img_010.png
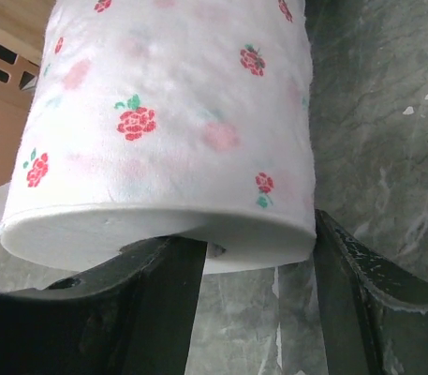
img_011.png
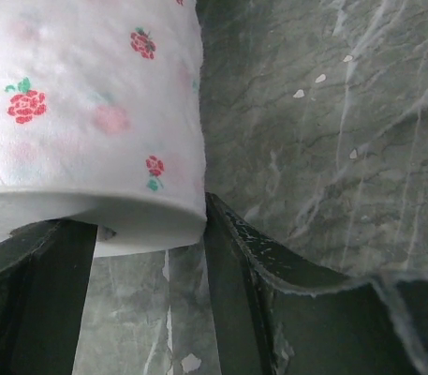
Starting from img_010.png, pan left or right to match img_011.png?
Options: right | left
right
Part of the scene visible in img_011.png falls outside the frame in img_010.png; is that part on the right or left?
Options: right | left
right
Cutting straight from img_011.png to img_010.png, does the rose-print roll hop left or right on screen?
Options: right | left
right
